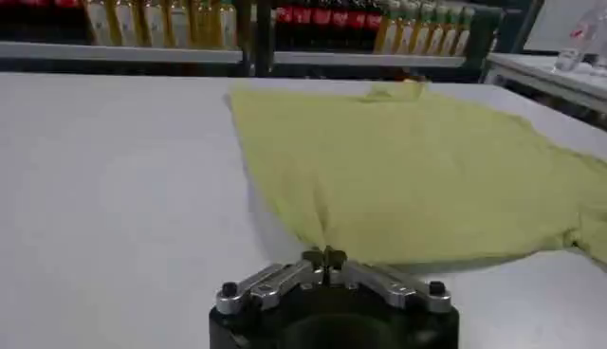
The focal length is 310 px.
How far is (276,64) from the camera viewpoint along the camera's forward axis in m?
1.306

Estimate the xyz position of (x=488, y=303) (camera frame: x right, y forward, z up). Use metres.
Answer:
(0.140, 0.235, -0.094)

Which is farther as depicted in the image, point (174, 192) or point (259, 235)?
point (174, 192)

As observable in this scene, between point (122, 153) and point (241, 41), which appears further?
point (241, 41)

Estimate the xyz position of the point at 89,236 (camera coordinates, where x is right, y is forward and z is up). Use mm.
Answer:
(-168, 242, -45)

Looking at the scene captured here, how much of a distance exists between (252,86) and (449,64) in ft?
3.654

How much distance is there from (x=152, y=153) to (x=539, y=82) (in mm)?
1288

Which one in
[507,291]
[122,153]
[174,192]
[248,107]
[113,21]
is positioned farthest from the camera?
[113,21]

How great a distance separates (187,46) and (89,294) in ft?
3.197

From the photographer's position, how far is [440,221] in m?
0.309

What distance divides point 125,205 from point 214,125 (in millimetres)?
184

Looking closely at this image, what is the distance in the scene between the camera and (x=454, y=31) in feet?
4.287

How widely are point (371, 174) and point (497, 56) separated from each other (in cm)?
118.3

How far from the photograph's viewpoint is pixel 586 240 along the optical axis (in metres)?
0.304

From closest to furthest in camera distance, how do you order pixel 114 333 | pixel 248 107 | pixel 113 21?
1. pixel 114 333
2. pixel 248 107
3. pixel 113 21

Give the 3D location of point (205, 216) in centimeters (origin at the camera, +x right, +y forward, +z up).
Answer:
(-8.8, 27.8, -3.4)

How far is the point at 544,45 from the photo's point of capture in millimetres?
2378

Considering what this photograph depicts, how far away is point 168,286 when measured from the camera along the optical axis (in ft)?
0.704

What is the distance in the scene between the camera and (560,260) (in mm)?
285

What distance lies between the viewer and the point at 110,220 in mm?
260

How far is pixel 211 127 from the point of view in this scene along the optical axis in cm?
42.2

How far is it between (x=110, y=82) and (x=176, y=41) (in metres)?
0.557
